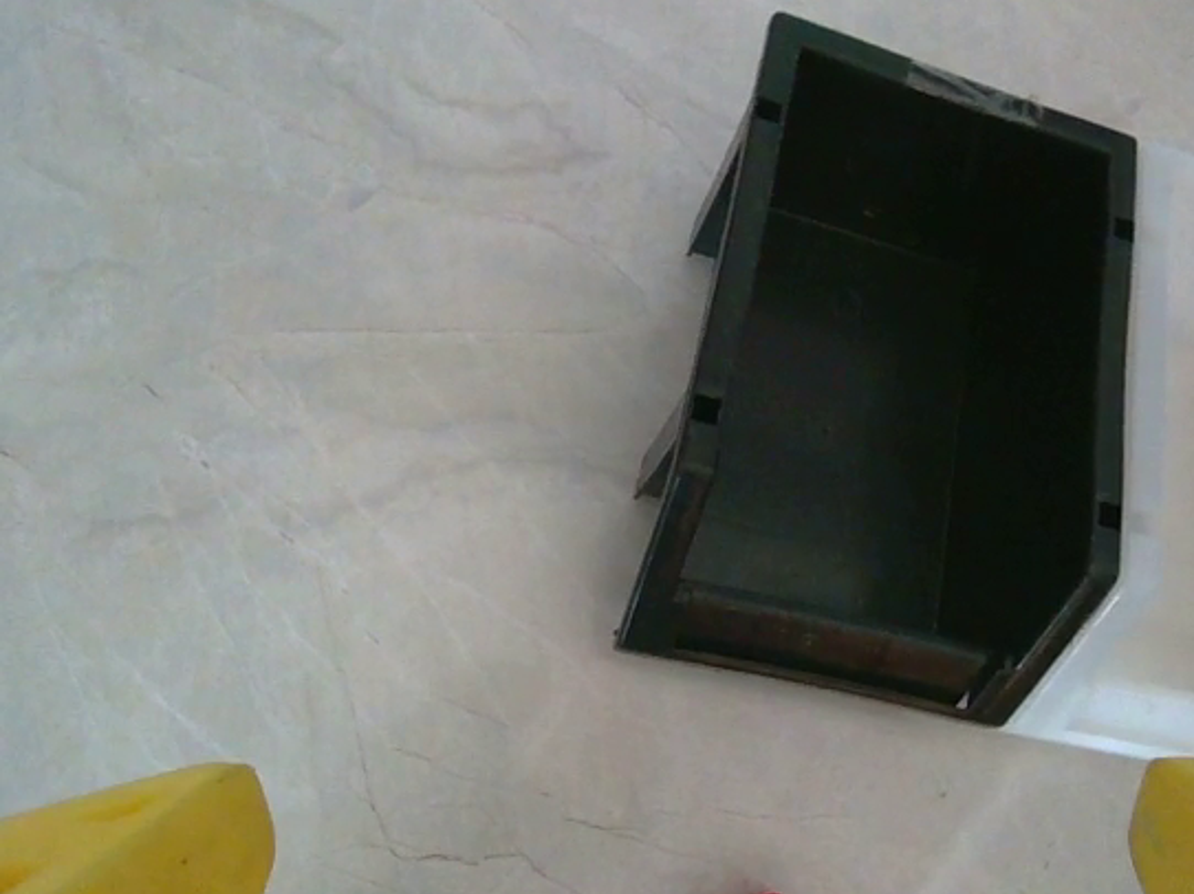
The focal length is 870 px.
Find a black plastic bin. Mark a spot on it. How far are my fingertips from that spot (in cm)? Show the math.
Where the fingertips would meet: at (699, 807), depth ≈ 9.3 cm
Black plastic bin: at (884, 467), depth ≈ 30.1 cm
Forward = object depth − fingertip depth = 30.1 − 9.3 = 20.8 cm
Right of the fingertips ≈ 6.6 cm
Down from the fingertips ≈ -4.0 cm
Total distance = √(forward² + right² + down²) = √(20.8² + 6.6² + (-4.0)²) = 22.2 cm
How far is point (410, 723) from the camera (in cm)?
25.0
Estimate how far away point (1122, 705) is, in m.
0.255
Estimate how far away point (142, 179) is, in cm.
27.0
